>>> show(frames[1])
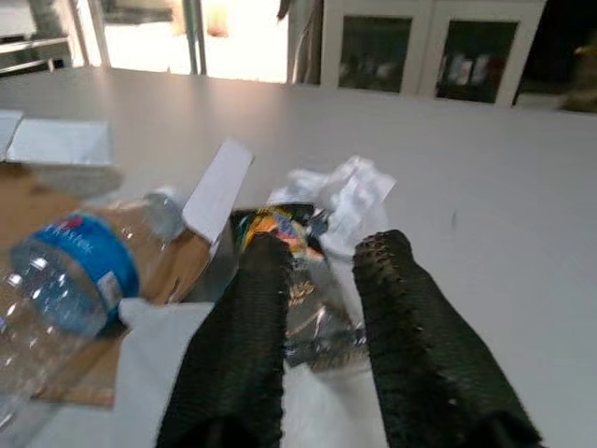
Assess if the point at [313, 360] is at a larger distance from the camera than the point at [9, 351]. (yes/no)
Yes
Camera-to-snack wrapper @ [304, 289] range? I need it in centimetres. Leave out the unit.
17.5
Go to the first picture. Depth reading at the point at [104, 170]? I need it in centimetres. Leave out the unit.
29.7
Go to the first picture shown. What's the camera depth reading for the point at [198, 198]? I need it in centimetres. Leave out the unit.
18.2
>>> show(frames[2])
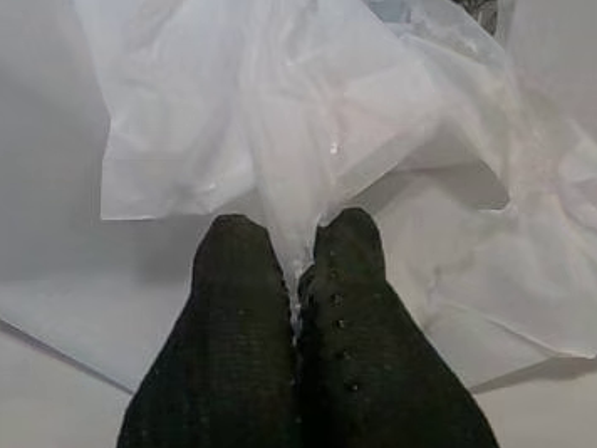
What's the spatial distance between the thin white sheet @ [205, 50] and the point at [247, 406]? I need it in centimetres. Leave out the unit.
5.8
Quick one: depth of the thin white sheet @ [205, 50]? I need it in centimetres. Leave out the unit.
9.9
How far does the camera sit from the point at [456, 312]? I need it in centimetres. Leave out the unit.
11.0
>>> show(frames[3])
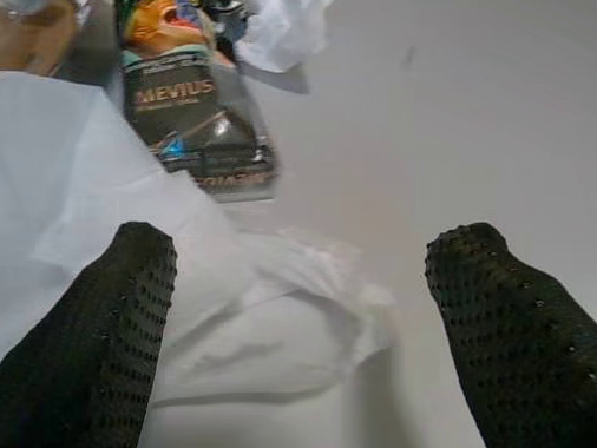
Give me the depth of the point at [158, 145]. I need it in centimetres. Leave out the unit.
15.8
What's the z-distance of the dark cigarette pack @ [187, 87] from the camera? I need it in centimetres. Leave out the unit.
16.9
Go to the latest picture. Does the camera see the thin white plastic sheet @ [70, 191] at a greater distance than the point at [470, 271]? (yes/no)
Yes
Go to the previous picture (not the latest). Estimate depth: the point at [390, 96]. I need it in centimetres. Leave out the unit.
10.4
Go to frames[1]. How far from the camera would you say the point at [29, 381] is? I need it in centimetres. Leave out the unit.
13.0
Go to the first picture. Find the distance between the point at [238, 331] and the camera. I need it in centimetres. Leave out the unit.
6.3
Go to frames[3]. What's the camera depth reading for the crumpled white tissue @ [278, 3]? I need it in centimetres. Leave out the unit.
22.8
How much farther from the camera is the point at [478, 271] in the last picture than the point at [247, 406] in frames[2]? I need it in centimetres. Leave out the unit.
2.4
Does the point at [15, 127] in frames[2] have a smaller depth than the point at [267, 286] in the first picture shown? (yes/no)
No
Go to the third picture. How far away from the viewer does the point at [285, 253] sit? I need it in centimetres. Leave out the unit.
15.4
